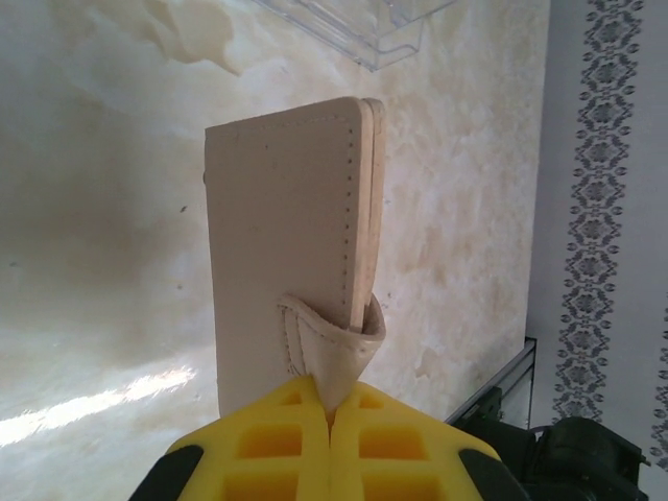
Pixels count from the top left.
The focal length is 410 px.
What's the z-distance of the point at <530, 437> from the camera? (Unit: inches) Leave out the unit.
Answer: 16.3
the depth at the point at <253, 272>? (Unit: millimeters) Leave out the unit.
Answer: 107
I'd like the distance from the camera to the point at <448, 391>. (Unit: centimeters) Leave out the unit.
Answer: 40.7
